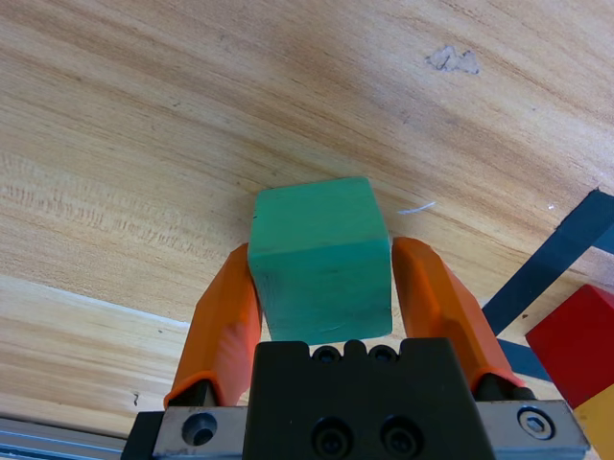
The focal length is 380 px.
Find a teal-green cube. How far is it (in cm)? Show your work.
Pixel: (318, 256)
Edges: (252, 273), (389, 253)
Span in pixels = sqrt((389 - 252)**2 + (273 - 253)**2) = 138 px
Real span ~ 4.0 cm
Distance from the camera = focal length * real span / span in pixels = 380 * 4.0 / 138 = 11.0 cm
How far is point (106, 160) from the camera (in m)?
0.131
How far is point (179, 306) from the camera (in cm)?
17.1
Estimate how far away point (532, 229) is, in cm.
15.2
